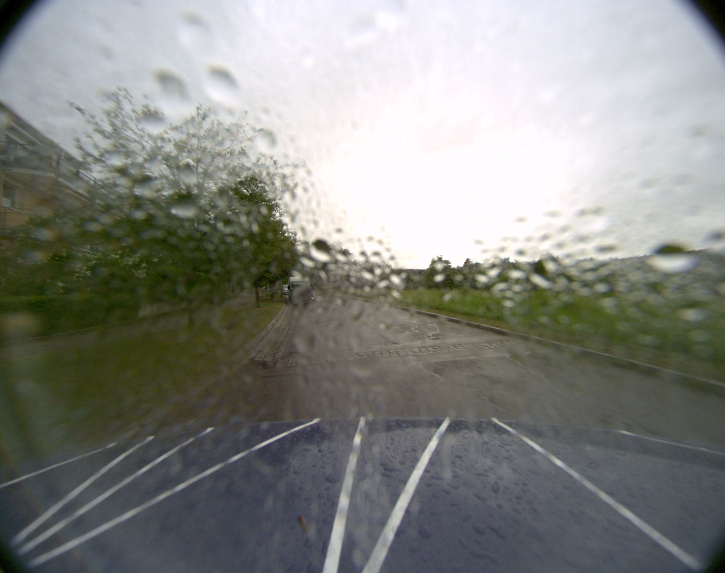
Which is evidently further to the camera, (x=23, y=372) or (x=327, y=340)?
(x=327, y=340)

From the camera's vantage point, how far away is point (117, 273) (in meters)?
9.78

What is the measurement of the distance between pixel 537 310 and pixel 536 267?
43.8 metres

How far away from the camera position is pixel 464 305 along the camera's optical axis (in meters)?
13.2

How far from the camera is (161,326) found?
977 centimetres

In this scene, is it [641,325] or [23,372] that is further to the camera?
[641,325]

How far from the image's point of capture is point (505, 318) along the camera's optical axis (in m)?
9.06

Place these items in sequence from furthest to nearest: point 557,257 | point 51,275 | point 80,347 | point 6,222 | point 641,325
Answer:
point 557,257
point 6,222
point 51,275
point 641,325
point 80,347

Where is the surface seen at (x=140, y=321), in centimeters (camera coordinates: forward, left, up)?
(1064, 933, -135)

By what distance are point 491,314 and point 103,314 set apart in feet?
46.0

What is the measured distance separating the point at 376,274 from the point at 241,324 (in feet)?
126

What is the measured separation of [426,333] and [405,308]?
21.2ft

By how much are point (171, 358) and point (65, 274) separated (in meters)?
8.55

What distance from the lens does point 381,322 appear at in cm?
1027

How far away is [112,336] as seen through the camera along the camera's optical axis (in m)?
7.88

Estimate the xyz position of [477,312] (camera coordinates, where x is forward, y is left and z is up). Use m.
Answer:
(10.62, -4.73, -0.94)

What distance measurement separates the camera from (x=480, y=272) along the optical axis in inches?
1798

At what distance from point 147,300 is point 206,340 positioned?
7.62m

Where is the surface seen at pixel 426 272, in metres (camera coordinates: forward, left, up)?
(49.04, -12.09, 3.22)

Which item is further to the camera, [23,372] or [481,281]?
[481,281]

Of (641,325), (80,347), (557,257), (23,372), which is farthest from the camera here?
(557,257)

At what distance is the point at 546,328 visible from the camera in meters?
7.32

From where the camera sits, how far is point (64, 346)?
669 cm
